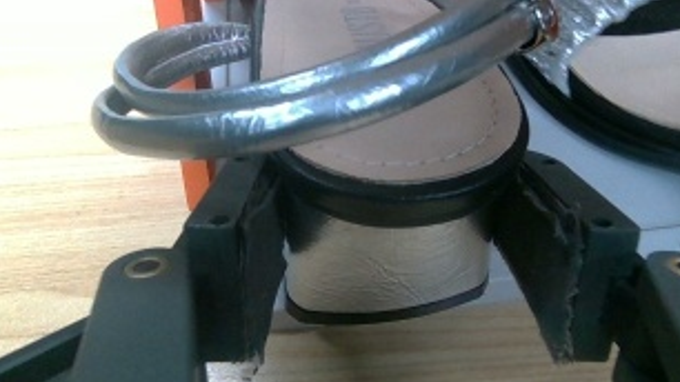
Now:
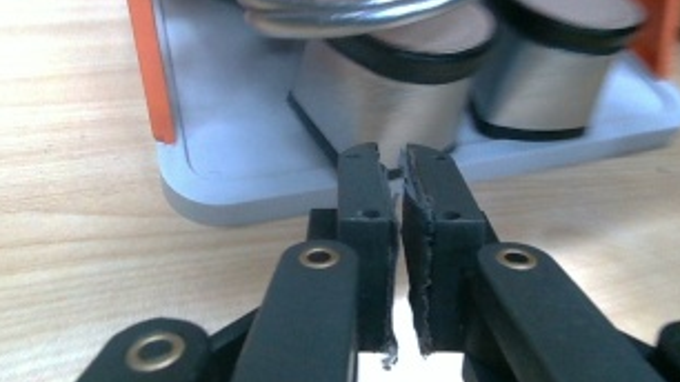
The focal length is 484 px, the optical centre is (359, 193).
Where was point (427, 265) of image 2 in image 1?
on the gripper
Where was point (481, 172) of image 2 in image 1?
hidden
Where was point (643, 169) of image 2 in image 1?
out of view
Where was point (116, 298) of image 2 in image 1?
out of view
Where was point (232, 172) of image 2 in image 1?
hidden
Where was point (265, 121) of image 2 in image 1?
hidden
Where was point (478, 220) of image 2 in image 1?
on the gripper
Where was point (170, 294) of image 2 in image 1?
out of view
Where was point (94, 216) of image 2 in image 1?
hidden
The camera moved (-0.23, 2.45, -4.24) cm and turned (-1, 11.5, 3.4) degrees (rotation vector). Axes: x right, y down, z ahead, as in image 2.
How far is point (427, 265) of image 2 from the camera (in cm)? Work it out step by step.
Same point in image 1: it moves with the camera, so can't triangulate
Depth ≈ 8.4 cm
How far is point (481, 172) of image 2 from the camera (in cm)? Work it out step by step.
Same point in image 1: hidden, so can't triangulate
Depth ≈ 19.1 cm
